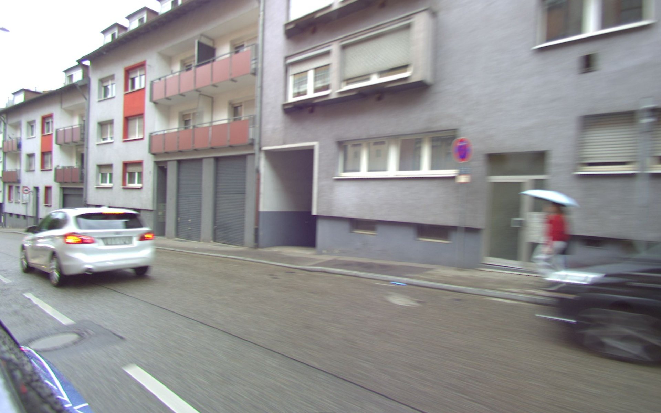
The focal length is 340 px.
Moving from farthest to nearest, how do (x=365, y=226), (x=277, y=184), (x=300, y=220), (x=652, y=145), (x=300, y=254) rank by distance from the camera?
(x=300, y=220) > (x=277, y=184) > (x=300, y=254) > (x=365, y=226) > (x=652, y=145)

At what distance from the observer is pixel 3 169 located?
33.1 m

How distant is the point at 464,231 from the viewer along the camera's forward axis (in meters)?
8.69

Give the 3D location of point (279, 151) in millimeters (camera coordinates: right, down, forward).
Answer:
(-1914, -2157, 14133)

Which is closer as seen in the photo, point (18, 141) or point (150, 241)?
point (150, 241)

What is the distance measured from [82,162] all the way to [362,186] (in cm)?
2541

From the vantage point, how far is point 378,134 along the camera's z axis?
10.2m

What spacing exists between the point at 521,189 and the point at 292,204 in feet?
30.2

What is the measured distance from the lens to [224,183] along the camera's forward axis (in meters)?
15.4

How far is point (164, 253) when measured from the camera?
701cm

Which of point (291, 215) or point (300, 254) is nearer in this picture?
point (300, 254)

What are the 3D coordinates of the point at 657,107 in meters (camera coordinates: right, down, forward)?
(6.05, -1.73, 6.26)

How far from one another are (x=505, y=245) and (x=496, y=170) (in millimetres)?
1769

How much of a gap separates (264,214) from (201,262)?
147 inches

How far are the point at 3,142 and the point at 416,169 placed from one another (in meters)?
40.9

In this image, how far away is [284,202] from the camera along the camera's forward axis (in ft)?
47.8

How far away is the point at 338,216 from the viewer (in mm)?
11290

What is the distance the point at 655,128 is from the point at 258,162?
11.3 meters

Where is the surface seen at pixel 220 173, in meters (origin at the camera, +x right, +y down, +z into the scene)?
(-4.78, -1.39, 15.65)

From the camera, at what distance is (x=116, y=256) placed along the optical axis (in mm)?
6317

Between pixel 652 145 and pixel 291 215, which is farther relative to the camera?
pixel 291 215

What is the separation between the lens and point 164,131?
1778 cm

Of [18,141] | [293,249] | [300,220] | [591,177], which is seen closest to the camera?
[591,177]
